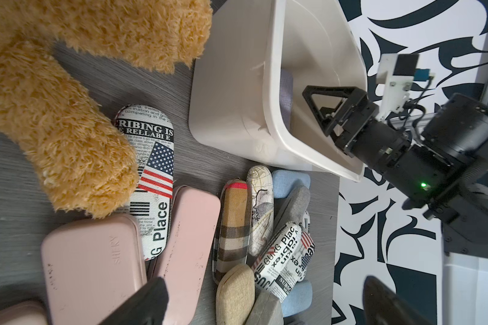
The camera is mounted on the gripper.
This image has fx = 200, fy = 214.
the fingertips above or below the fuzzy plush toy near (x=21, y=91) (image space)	below
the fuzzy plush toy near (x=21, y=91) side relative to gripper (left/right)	left
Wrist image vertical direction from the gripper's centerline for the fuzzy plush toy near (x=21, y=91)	up
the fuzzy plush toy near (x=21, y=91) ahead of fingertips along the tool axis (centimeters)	8.0
